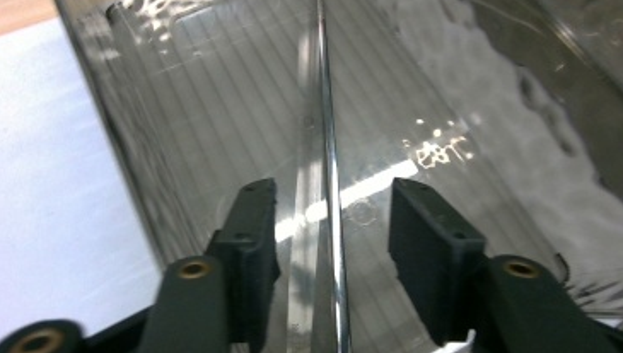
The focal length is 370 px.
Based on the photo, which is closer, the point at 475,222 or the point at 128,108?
the point at 128,108

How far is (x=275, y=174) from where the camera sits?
0.19 metres

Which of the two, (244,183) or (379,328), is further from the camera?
(244,183)

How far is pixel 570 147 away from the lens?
146 mm

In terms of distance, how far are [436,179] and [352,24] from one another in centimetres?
10.6

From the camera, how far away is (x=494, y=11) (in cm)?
15.1

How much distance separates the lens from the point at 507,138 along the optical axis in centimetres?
17.6

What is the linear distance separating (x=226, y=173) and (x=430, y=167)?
4.11 inches

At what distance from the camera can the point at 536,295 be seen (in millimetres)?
62

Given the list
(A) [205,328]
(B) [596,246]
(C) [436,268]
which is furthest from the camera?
(B) [596,246]

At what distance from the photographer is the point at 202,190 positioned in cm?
18.3

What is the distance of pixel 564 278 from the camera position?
173mm

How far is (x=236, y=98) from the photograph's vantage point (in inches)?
7.97

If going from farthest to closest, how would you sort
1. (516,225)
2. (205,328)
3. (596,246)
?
(516,225) → (596,246) → (205,328)

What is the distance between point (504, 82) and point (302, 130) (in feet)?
0.32

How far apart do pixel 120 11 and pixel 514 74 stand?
21.8 cm

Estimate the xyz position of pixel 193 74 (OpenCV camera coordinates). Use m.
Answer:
(-0.066, -0.057, 0.207)

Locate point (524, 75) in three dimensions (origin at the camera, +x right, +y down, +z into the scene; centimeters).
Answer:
(8.6, -4.0, 15.1)

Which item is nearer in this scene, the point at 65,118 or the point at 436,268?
the point at 436,268

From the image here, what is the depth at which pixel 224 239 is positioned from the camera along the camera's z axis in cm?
7.4

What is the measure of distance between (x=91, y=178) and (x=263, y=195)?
13.2cm

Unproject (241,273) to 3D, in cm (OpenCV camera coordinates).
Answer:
(-1.4, 1.9, 7.3)

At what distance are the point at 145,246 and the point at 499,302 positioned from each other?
15.5 cm
